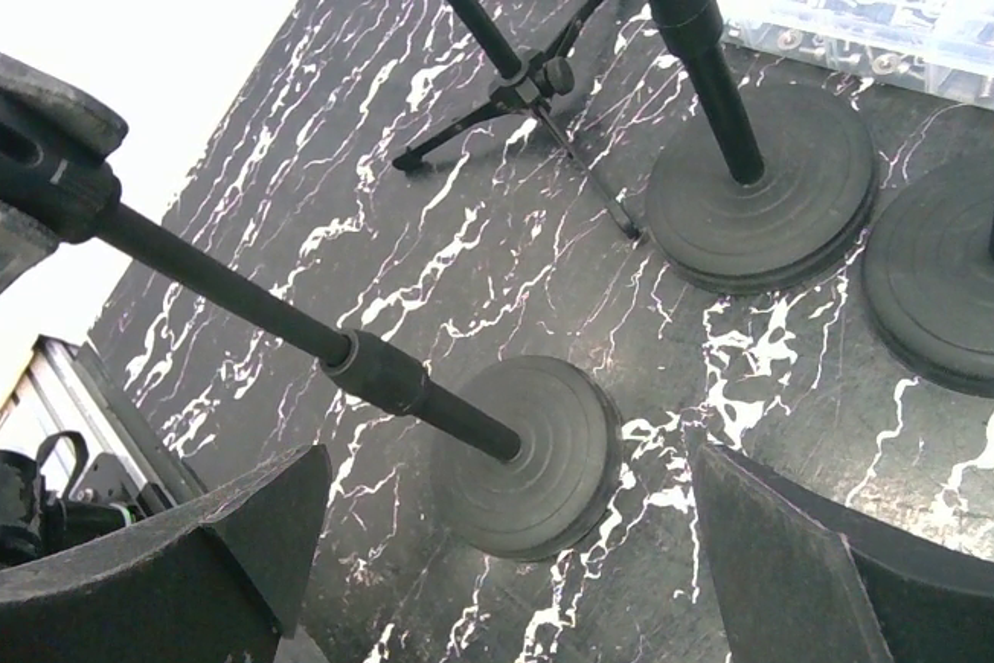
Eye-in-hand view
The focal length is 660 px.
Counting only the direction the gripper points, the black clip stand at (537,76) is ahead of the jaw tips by 313 millimetres.
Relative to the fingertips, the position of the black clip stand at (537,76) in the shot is higher.
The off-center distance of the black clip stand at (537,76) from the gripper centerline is 18 millimetres to the right.
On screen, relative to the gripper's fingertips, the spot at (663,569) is lower.
